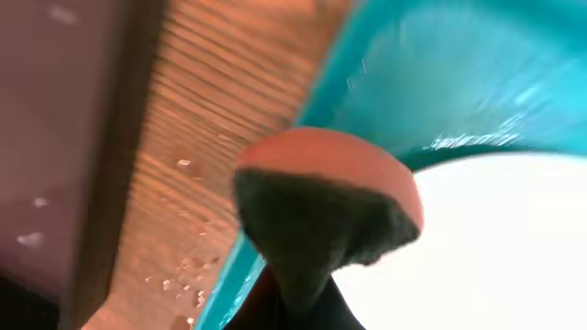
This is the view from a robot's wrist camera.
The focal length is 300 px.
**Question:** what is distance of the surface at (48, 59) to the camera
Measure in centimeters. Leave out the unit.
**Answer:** 18.1

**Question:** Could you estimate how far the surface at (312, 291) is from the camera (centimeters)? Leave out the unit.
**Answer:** 6.8

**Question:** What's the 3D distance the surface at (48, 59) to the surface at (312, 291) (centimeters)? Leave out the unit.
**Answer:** 21.4

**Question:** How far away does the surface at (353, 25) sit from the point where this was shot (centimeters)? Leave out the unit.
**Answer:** 13.2

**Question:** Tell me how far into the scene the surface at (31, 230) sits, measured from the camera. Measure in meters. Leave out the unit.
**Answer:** 0.223

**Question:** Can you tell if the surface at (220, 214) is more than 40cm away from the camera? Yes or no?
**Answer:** no

